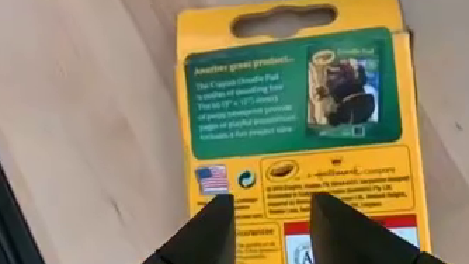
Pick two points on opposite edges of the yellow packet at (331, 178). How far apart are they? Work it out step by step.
Real span ≈ 7.4 cm
Edge pixels: (186, 193), (422, 169)
Span in the image = √((422 − 186)² + (193 − 169)²) = 237 px
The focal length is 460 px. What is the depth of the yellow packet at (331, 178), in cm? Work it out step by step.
Distance from the camera = focal length × real span / span in the image = 460 × 7.4 / 237 = 14.4 cm
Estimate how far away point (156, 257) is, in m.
0.07
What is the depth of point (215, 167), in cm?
14.9
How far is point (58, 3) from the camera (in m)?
0.17
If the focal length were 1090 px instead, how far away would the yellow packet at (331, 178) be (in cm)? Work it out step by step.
Distance from the camera = focal length × real span / span in the image = 1090 × 7.4 / 237 = 34.0 cm
